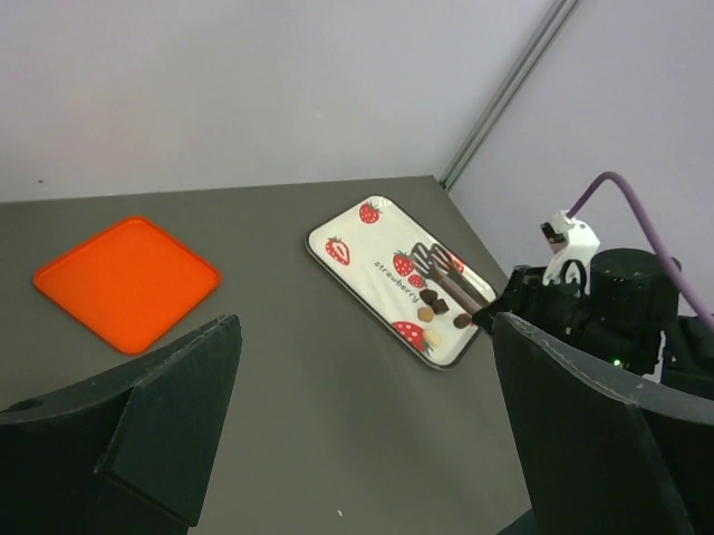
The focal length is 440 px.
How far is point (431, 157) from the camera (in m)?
1.039
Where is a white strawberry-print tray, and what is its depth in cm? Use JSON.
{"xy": [363, 245], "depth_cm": 85.4}
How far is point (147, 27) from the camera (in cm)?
54.3
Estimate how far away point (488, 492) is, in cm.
63.8
